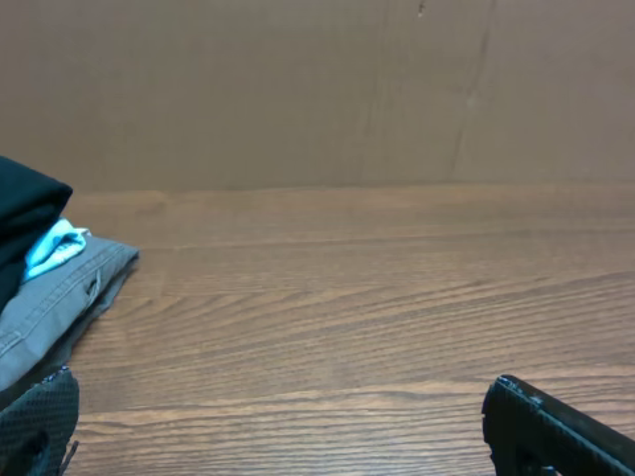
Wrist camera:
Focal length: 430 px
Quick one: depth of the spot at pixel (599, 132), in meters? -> Around 0.696 m
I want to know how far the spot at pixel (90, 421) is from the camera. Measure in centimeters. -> Around 27.1 cm
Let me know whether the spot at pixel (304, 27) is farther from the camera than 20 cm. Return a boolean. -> True
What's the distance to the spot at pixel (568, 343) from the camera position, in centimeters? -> Around 38.1 cm
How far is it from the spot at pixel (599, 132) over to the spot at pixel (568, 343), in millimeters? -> Around 462 mm
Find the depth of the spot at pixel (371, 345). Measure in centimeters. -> Around 35.7 cm
